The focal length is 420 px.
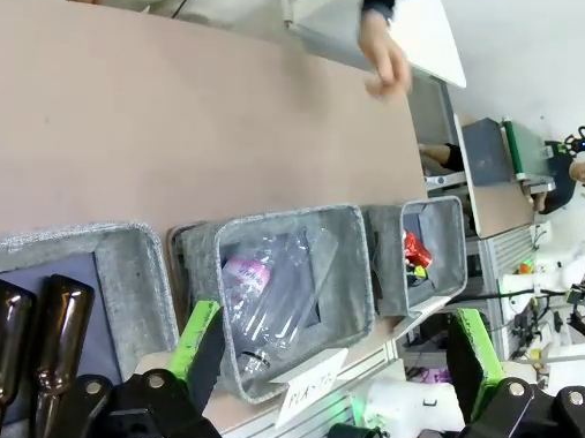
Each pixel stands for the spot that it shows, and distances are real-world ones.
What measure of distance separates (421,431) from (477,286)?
1.407m

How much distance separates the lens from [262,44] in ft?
2.296

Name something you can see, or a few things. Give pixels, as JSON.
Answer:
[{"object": "red can", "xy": [414, 253]}]

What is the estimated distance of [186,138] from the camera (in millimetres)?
566

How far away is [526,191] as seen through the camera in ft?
8.272

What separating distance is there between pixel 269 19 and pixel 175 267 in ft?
6.224

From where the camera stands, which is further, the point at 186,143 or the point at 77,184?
the point at 186,143

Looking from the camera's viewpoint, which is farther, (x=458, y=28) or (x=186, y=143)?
(x=458, y=28)

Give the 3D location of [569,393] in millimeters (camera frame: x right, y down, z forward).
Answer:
(70, 45, 84)

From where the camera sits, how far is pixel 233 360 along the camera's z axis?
45.5 centimetres

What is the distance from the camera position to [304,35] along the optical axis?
2.242 m

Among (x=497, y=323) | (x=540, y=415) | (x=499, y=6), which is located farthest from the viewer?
(x=499, y=6)

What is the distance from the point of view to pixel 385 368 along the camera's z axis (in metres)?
1.023

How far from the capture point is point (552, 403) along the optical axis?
3.47 inches

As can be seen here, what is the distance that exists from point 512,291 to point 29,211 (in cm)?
225.3

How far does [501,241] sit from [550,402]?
88.21 inches

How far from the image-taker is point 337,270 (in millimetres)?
686

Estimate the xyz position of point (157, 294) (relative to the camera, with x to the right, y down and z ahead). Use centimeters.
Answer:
(-13.8, 7.7, 40.9)
